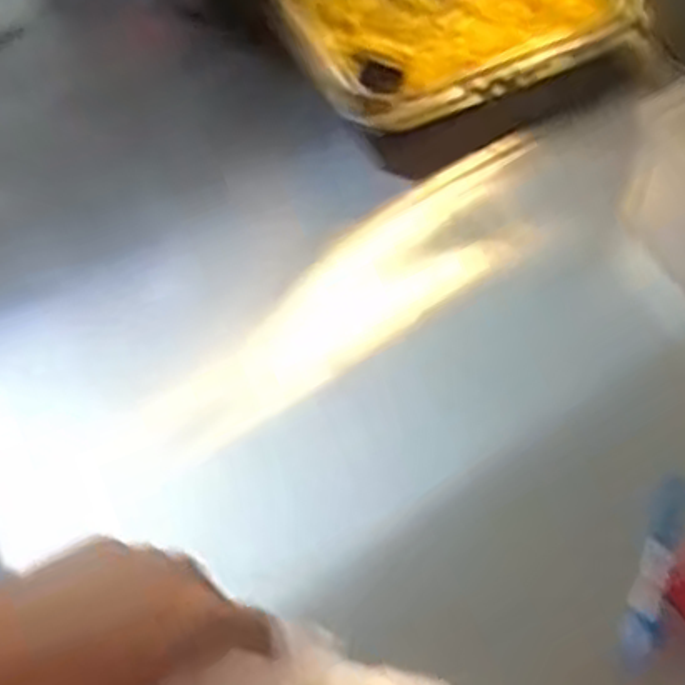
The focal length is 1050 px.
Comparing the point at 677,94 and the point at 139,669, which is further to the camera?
the point at 677,94

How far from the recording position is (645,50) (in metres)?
0.929

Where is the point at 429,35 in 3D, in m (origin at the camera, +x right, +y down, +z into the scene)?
(0.080, -0.286, 0.957)

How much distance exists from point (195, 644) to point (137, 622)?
2.6cm

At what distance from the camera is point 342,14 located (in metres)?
0.966

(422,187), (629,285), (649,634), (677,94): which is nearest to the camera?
(649,634)

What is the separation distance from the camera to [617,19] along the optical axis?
35.80 inches

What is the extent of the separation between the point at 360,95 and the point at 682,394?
36.8 centimetres

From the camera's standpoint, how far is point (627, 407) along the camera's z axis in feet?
2.952

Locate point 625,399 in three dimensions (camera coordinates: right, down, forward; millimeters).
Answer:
(246, 49, 898)

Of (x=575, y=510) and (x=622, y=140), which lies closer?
(x=622, y=140)

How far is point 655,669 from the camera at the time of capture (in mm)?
788

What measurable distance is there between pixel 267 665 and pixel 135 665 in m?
0.060

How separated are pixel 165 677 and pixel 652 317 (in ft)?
1.801

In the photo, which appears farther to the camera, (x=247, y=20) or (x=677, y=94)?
(x=247, y=20)

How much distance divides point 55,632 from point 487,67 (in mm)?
610

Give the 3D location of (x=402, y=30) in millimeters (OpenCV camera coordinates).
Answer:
(56, -292, 961)

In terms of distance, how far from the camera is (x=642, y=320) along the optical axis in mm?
869

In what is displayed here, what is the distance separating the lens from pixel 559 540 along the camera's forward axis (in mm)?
932

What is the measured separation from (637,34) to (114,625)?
0.708 metres

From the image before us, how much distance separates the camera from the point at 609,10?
0.909 metres

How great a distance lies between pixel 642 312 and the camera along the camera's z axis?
86.5cm

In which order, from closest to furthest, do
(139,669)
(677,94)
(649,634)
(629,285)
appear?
(139,669), (649,634), (677,94), (629,285)
